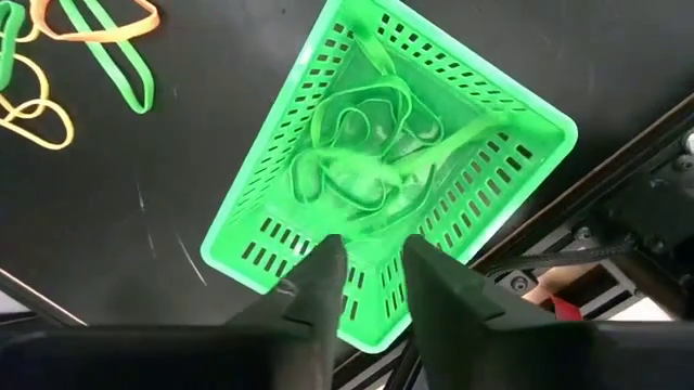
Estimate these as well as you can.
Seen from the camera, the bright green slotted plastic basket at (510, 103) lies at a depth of 6 inches.
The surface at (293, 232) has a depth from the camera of 9 inches.
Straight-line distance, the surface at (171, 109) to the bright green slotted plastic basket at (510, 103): 7 inches.
